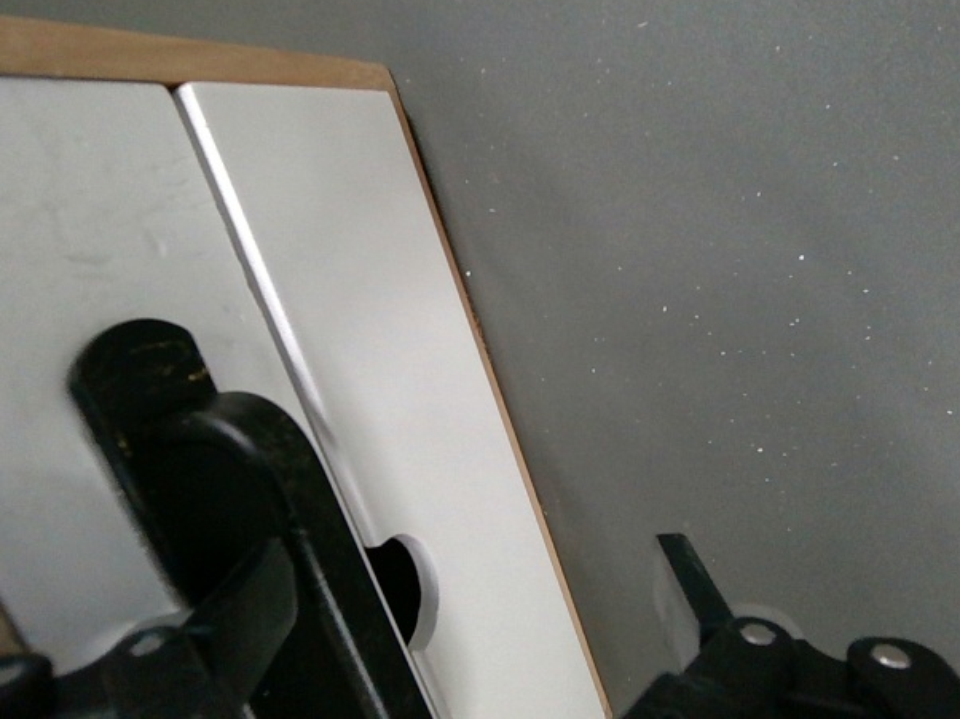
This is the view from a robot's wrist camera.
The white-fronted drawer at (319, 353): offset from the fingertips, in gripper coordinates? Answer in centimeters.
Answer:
Left: 4.7 cm, up: 5.8 cm, forward: 2.0 cm.
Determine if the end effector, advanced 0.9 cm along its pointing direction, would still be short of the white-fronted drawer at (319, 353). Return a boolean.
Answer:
True
